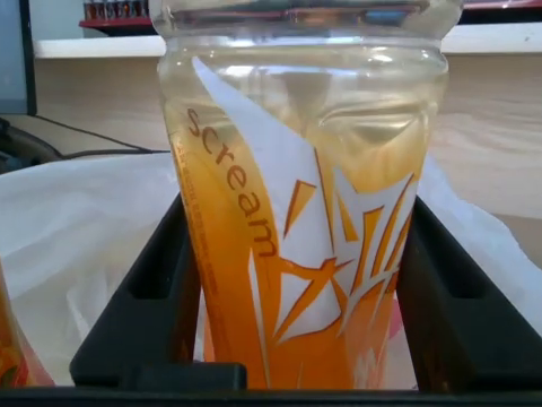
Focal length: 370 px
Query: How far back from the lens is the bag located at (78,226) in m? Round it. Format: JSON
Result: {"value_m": 0.22}
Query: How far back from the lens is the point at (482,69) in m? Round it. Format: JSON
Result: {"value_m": 0.36}
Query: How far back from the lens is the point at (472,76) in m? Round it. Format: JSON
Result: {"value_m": 0.37}
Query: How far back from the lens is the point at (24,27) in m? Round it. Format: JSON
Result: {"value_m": 0.39}
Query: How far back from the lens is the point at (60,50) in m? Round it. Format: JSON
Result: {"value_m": 0.39}
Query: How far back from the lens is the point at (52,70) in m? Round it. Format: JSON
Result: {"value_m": 0.53}
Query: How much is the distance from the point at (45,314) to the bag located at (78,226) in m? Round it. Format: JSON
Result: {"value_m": 0.05}
